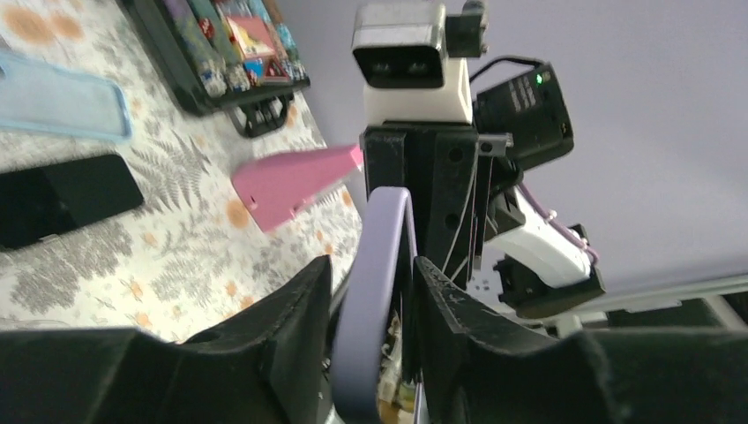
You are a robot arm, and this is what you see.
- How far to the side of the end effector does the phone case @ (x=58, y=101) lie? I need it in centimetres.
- Left 33.6 centimetres.
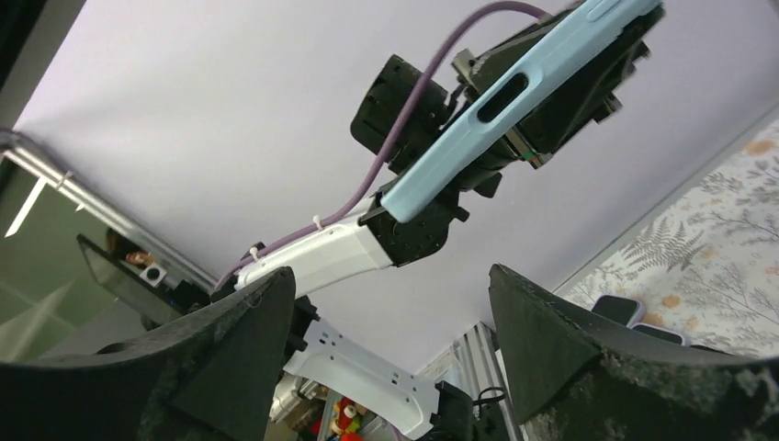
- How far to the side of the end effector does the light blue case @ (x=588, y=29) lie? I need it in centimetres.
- Right 5.7 centimetres.
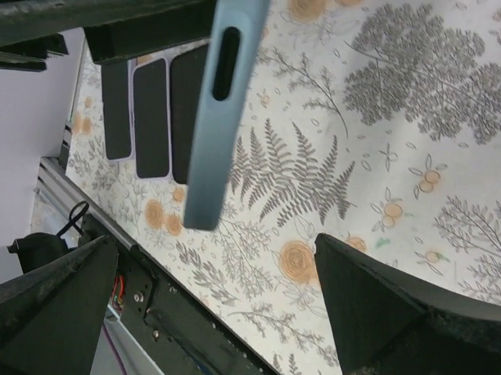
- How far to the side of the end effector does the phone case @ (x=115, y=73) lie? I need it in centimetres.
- Left 14.1 centimetres.
